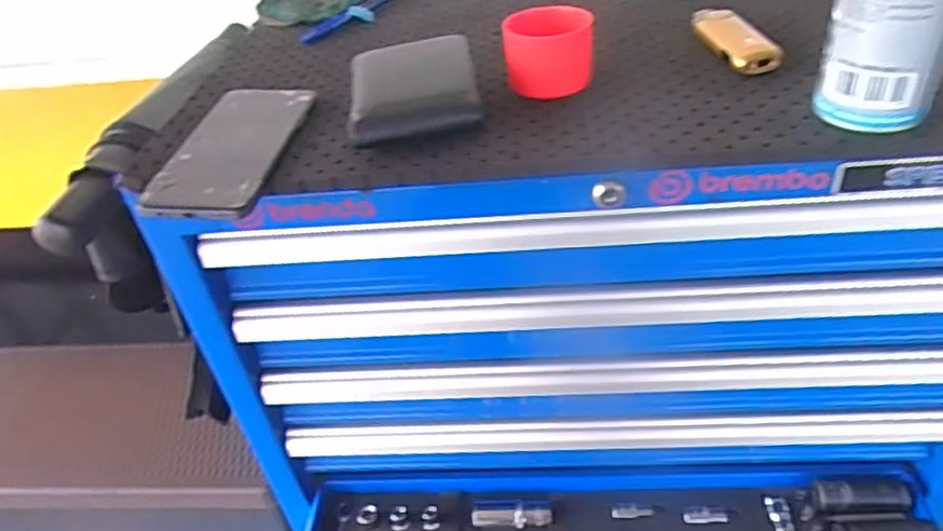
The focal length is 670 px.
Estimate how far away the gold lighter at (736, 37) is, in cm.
52.9
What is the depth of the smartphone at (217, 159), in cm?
47.8
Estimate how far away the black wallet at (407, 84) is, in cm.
48.1
